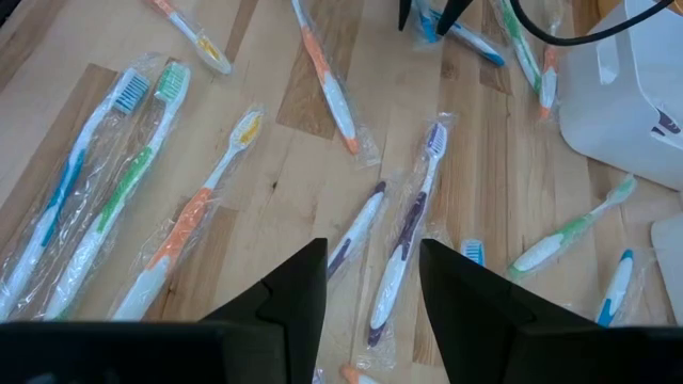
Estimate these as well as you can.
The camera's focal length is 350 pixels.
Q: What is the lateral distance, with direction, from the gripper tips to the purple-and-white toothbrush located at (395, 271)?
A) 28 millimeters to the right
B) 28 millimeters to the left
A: A) 28 millimeters to the right
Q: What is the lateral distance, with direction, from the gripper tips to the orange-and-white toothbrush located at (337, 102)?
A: 14 millimeters to the left.
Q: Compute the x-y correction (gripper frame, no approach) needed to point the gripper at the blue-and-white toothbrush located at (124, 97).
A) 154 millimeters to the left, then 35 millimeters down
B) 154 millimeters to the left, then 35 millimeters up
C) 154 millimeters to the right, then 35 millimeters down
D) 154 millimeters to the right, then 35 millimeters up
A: B) 154 millimeters to the left, then 35 millimeters up
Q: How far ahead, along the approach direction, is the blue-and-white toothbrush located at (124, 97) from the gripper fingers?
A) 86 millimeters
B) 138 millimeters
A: B) 138 millimeters
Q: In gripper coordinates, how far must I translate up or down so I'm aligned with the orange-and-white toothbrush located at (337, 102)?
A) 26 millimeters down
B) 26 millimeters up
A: B) 26 millimeters up
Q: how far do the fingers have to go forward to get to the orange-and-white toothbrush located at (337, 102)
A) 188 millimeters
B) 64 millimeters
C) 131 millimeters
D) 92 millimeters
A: A) 188 millimeters
